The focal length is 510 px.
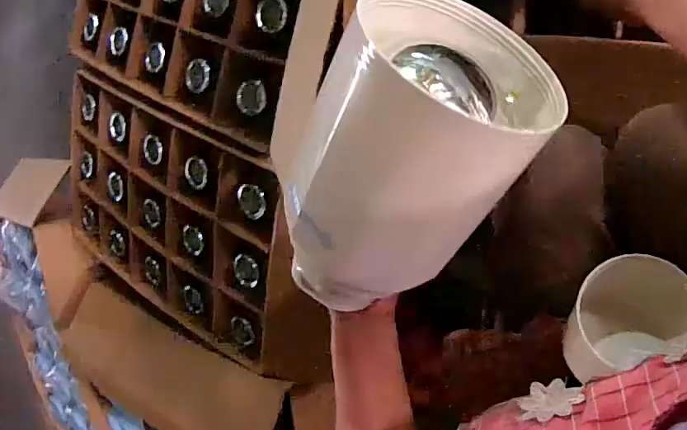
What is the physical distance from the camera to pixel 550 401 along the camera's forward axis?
28.1 centimetres

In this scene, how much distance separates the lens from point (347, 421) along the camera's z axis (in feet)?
1.360

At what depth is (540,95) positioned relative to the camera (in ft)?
0.983

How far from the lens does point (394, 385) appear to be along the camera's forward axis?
1.385 feet

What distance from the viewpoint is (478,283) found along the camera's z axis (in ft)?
1.462

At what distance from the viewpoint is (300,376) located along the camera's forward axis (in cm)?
79.4

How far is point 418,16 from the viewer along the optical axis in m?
0.300
